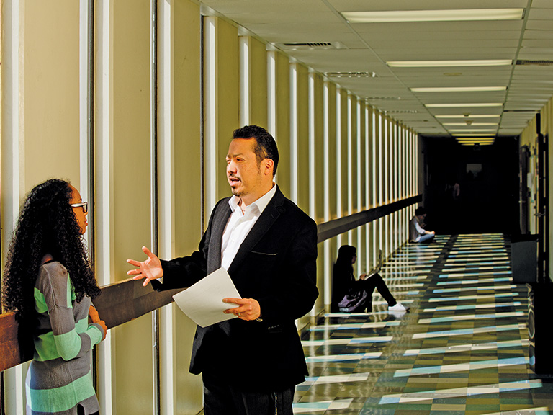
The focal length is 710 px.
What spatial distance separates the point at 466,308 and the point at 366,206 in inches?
158

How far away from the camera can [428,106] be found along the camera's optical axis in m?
13.3

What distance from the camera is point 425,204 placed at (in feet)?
86.6

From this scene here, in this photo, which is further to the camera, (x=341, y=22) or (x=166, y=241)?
(x=341, y=22)

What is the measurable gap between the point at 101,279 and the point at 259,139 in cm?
147

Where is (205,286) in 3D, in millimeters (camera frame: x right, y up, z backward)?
(-249, -277, -2506)

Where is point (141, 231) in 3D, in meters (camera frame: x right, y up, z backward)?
(-0.81, -0.14, -4.25)

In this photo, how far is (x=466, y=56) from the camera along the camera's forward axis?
7.47m

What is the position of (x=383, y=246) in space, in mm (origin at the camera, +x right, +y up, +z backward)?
(2329, -839, -15597)

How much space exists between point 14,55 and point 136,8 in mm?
1288

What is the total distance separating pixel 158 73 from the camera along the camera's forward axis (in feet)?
14.9

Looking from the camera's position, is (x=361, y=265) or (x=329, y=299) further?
(x=361, y=265)

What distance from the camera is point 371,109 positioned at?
1370cm

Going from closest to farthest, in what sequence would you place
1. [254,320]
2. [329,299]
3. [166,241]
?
[254,320] → [166,241] → [329,299]

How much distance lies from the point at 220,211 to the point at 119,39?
1.44 meters

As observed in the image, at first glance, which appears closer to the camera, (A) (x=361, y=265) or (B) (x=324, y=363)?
(B) (x=324, y=363)

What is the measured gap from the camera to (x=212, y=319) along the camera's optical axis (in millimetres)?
2655

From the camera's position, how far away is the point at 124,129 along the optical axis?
4.00 meters

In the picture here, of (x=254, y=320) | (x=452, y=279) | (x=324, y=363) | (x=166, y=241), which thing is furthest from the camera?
(x=452, y=279)

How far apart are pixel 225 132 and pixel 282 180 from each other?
183cm

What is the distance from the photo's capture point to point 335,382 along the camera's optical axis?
605 centimetres

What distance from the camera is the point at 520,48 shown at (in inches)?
273

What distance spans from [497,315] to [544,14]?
454 centimetres
